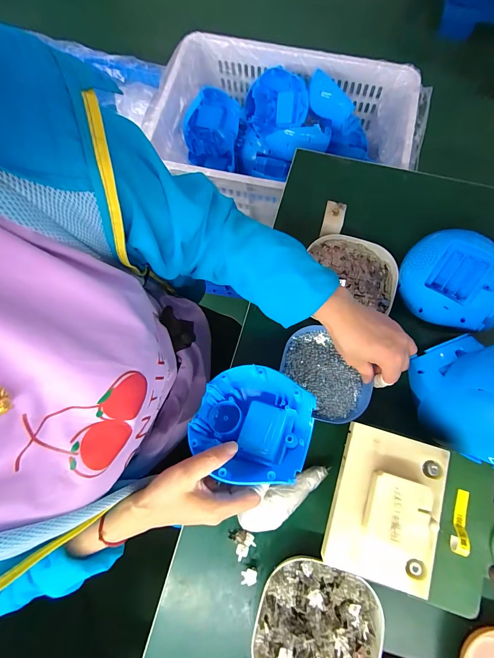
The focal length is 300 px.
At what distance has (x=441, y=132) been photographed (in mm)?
1451

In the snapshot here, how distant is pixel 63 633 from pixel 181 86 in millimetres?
1759

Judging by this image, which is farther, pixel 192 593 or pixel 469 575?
pixel 192 593

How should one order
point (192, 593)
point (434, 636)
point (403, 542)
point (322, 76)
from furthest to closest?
point (192, 593) > point (322, 76) > point (434, 636) > point (403, 542)

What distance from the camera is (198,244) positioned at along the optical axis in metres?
0.343

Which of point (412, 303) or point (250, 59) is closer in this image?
point (412, 303)

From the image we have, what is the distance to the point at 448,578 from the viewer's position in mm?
310

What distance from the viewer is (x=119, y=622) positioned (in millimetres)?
1140

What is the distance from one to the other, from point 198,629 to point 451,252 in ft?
2.965

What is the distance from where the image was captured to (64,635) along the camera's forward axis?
1104mm

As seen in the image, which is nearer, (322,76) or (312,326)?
(312,326)

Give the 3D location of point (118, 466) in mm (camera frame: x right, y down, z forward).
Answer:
(-126, 137, 308)

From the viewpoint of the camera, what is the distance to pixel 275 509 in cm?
36.8

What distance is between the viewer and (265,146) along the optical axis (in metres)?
0.727

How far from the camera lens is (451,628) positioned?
0.342 m

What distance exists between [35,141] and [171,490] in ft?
1.001

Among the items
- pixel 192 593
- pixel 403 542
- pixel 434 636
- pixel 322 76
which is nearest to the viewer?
pixel 403 542

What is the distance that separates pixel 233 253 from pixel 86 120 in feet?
0.586

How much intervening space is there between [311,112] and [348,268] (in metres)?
0.471

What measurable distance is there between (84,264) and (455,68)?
2.161m

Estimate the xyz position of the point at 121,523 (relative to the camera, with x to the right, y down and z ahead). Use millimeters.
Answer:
(-127, 201, 319)

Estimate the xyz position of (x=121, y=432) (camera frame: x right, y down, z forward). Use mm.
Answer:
(-116, 98, 292)

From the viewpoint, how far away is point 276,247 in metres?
0.341
